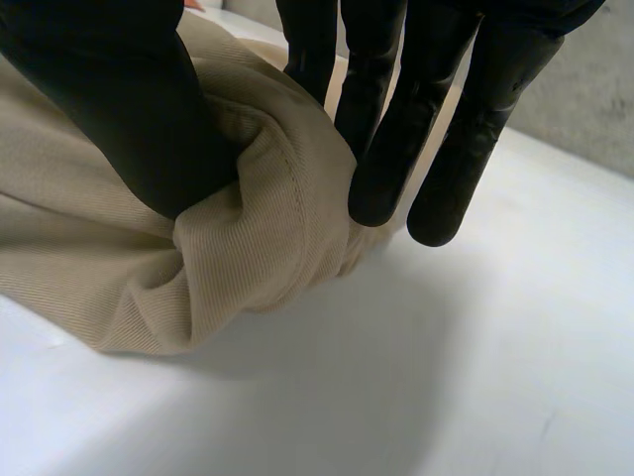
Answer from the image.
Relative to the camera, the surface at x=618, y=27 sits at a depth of 473 millimeters.
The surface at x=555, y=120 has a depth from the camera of 539 millimeters.
